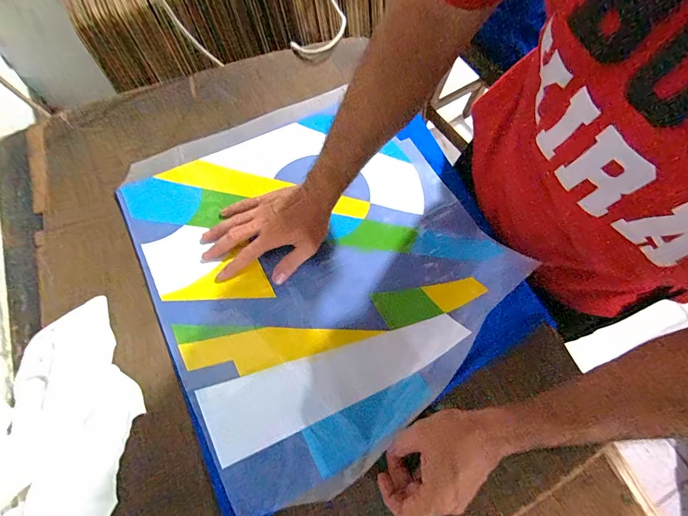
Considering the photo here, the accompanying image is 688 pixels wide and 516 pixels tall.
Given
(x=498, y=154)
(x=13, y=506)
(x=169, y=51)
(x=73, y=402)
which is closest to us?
(x=13, y=506)

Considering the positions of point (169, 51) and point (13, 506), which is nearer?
point (13, 506)

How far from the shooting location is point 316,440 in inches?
15.41

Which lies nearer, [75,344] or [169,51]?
[75,344]

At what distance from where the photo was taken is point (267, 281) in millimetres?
470

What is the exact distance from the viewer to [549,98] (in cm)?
26.8

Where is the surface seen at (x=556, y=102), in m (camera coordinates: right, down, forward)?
(0.164, -0.119, 0.261)

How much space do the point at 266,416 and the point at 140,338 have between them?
0.635 ft

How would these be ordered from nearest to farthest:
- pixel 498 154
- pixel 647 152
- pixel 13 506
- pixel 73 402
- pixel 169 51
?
pixel 647 152 < pixel 13 506 < pixel 73 402 < pixel 498 154 < pixel 169 51

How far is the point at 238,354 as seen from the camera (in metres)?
0.435

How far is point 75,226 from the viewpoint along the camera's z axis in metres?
0.517

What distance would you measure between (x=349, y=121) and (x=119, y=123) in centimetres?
42.7

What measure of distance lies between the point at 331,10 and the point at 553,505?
982 millimetres

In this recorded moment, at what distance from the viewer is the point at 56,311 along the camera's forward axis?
1.513 ft

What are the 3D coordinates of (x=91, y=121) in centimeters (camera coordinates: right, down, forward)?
(-40.9, -22.1, 59.3)

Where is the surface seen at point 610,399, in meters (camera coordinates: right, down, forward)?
(0.235, 0.126, 0.290)

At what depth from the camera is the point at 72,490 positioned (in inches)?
14.37

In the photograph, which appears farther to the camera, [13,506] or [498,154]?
[498,154]

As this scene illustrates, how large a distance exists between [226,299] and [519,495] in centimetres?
42.3

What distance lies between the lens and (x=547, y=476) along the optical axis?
15.03 inches

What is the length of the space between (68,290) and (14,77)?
0.611 metres

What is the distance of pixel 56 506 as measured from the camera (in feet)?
1.160

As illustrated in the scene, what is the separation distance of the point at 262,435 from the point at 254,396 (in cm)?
4.5
